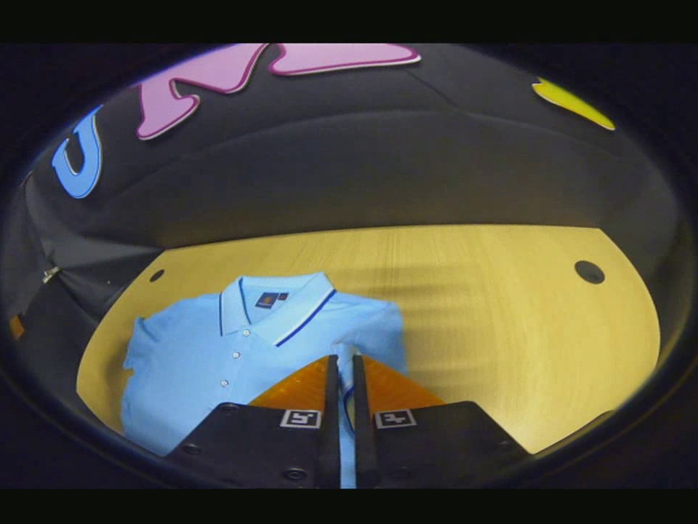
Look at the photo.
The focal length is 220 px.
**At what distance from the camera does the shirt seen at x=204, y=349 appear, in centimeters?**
23.5

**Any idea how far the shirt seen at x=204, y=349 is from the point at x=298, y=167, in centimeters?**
32.3

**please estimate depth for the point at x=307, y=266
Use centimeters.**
34.7

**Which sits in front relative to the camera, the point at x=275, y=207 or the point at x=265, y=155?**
point at x=265, y=155

